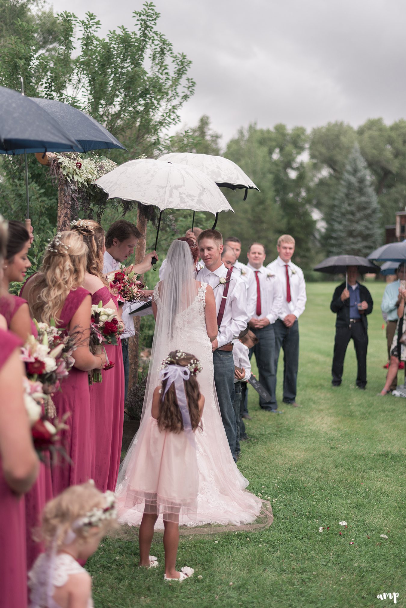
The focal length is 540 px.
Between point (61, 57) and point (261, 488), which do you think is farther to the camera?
point (61, 57)

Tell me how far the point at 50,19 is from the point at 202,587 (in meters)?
15.4

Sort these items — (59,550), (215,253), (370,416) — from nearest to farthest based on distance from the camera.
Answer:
(59,550) < (215,253) < (370,416)

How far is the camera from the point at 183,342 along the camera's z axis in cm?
507

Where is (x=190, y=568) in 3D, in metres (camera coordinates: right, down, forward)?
(-0.09, 1.95, 3.99)

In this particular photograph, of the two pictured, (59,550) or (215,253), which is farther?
(215,253)

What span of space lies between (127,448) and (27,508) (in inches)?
149

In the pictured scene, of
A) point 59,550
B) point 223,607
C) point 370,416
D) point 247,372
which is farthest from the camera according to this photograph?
point 370,416

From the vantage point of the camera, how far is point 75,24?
866cm

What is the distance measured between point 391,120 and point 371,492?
67.1 metres

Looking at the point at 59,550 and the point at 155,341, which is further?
the point at 155,341

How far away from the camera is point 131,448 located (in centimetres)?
512

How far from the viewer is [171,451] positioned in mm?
3832

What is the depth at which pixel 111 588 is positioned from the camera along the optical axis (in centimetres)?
372

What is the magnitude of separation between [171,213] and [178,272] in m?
4.57

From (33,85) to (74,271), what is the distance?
5.78m

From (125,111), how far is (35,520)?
7410 millimetres

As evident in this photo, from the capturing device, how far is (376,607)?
3.63 meters

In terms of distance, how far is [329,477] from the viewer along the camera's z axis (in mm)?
5957

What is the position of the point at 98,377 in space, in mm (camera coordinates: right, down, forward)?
(-828, 582, 4301)

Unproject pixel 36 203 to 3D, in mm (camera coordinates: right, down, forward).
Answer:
(-2457, -1482, 7973)

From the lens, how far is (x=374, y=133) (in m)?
61.3

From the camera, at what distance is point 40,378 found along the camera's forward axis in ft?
9.32
